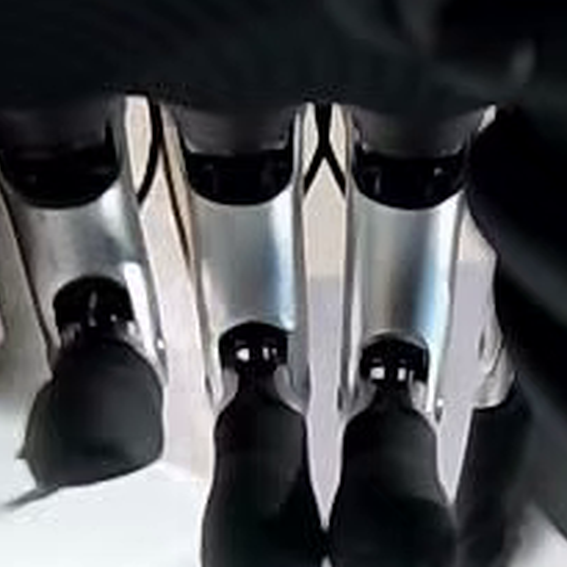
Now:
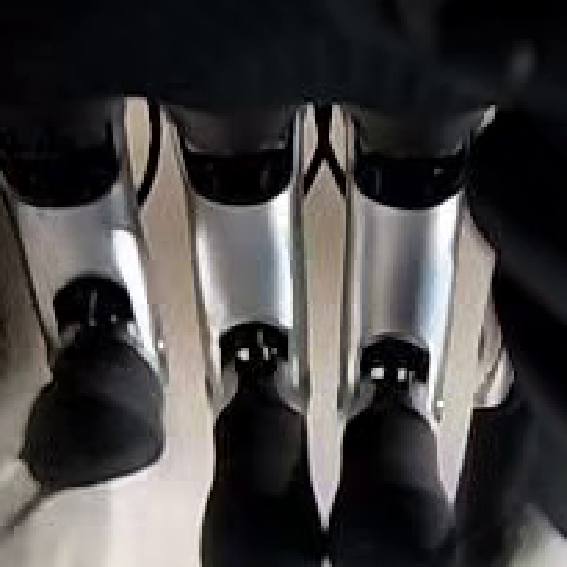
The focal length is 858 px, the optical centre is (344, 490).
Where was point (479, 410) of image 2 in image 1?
on the gripper
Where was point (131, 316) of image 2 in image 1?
on the gripper
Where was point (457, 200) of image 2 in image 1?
on the gripper
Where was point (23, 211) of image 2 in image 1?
on the gripper
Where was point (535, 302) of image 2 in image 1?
on the gripper
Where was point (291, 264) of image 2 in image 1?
on the gripper
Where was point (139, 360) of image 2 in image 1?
on the gripper
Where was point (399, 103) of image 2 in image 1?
on the gripper
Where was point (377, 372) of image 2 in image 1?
on the gripper
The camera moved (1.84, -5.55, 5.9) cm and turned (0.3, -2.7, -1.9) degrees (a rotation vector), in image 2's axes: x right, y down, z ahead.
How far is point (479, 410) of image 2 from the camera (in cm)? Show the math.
In image 1: it moves with the camera, so can't triangulate
Depth by eye ≈ 11.7 cm
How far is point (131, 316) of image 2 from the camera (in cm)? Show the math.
In image 1: it moves with the camera, so can't triangulate
Depth by eye ≈ 12.6 cm
